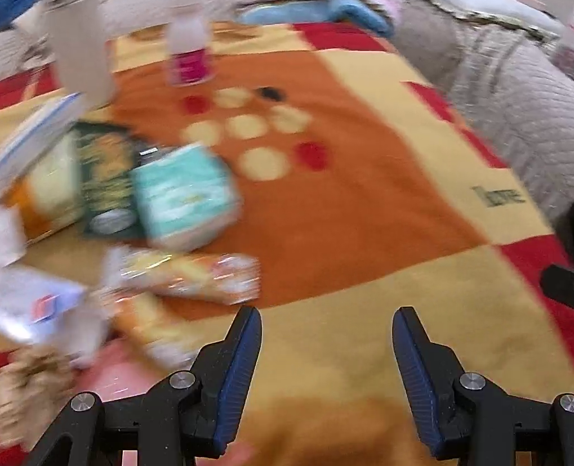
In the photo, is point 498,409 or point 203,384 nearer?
point 498,409

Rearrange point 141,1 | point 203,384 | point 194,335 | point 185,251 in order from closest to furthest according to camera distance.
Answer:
1. point 203,384
2. point 194,335
3. point 185,251
4. point 141,1

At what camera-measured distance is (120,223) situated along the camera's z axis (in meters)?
0.21

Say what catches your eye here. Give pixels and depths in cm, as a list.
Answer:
- small pink bottle (187, 40): 30.8 cm
- white bottle (78, 35): 25.1 cm

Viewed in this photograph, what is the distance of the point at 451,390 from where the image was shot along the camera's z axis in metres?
0.07

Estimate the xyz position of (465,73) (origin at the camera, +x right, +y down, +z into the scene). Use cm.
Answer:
(59.5, -55.2, 98.0)

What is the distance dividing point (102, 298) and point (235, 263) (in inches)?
3.35

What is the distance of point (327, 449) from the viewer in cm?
14.9

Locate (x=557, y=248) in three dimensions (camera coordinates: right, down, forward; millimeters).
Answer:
(239, 14, 239)

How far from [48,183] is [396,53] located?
1.548 feet

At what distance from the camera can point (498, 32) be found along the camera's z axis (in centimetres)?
93.3

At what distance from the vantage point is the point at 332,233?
0.760ft

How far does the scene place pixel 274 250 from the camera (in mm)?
223

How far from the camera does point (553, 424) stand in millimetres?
55

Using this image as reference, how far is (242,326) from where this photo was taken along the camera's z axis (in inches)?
4.22

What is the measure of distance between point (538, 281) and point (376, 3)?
0.91m

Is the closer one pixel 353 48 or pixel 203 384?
pixel 203 384

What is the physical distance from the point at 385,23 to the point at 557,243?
2.790 feet
